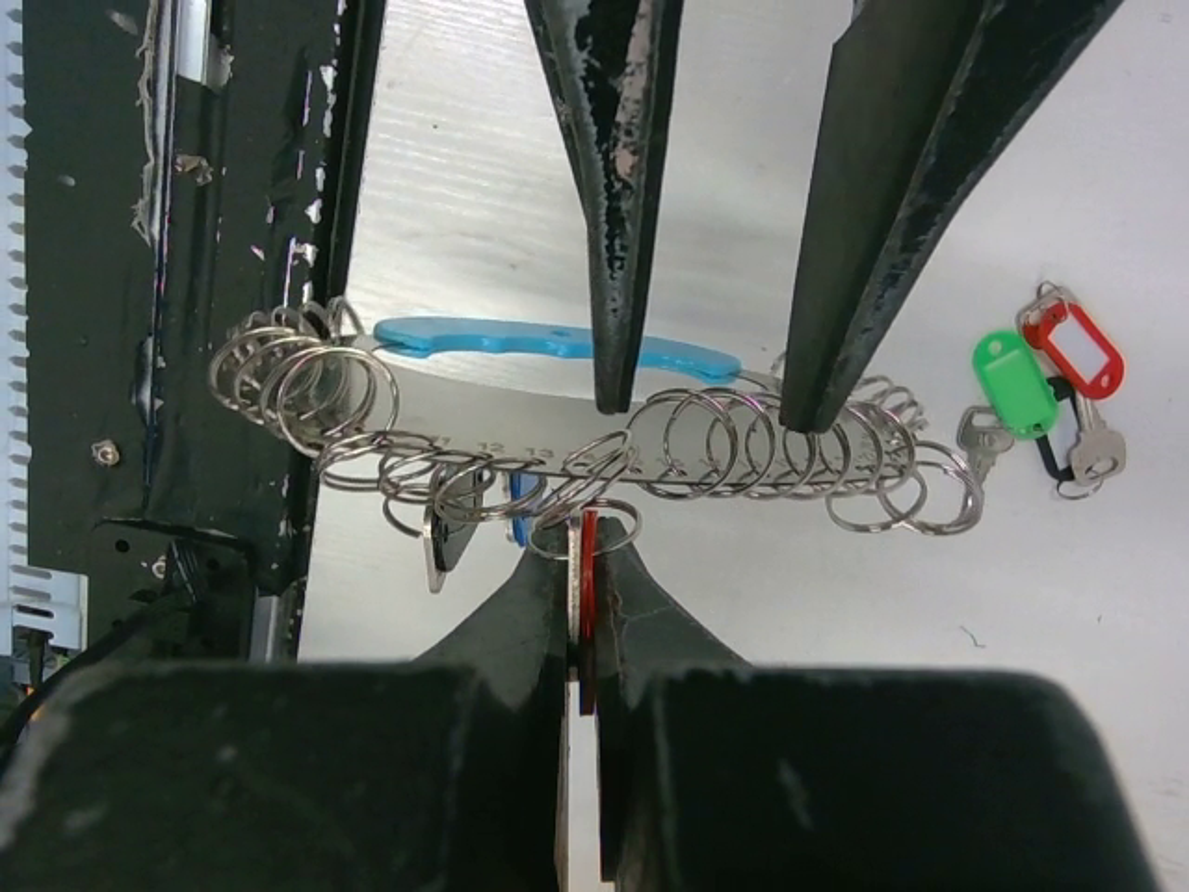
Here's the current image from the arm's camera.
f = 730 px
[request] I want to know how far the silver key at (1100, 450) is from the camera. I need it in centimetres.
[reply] about 30.7 centimetres
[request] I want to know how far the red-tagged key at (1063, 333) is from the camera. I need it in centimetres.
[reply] about 29.0 centimetres
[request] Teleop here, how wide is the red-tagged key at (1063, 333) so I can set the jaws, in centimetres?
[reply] about 2.2 centimetres
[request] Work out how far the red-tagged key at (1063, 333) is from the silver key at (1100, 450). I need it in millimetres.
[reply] about 57 millimetres
